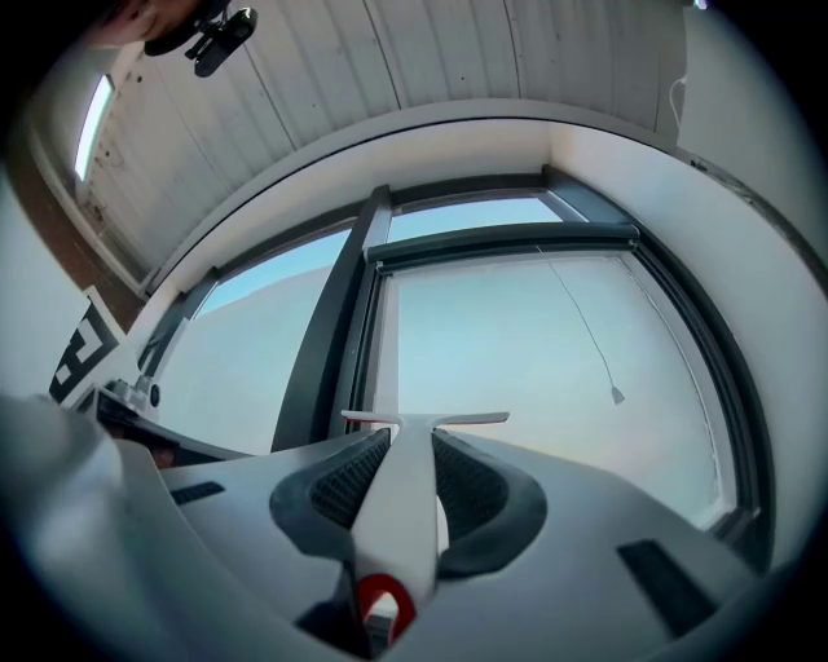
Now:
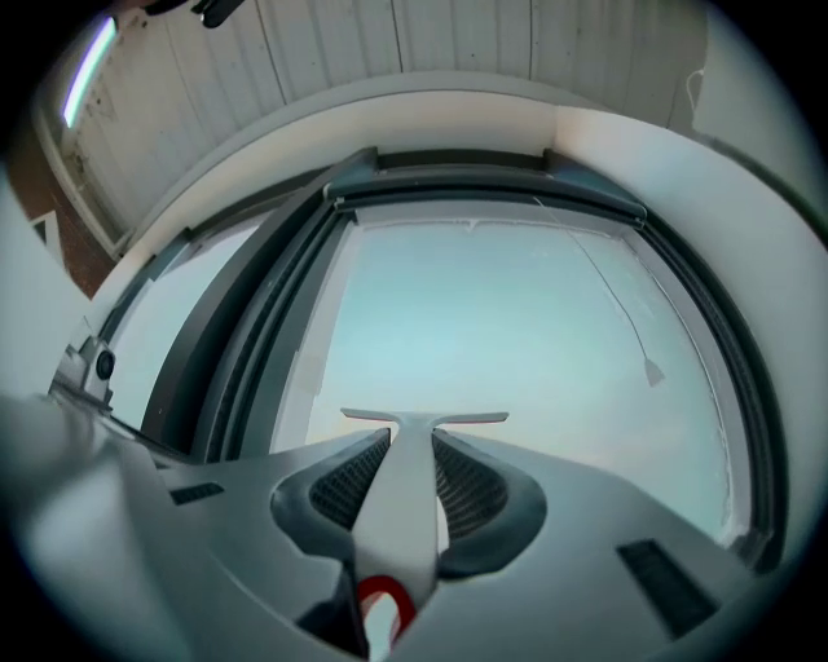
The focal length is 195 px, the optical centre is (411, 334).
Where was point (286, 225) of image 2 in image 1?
[348, 297]
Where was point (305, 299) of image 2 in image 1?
[374, 354]
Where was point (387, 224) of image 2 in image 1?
[418, 275]
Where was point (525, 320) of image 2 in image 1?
[532, 356]
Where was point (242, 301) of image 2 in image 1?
[336, 366]
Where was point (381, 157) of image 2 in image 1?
[393, 193]
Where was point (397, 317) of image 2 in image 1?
[442, 362]
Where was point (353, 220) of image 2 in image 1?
[391, 277]
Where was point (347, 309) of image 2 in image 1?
[404, 358]
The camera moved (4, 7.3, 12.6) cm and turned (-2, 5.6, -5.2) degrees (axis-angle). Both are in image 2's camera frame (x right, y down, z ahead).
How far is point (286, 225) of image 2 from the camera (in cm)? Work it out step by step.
Same point in image 1: (348, 297)
Lens distortion: too large to triangulate
Estimated depth ≈ 27.4 cm
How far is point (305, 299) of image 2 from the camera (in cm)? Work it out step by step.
Same point in image 1: (374, 354)
Lens distortion: too large to triangulate
Estimated depth ≈ 27.7 cm
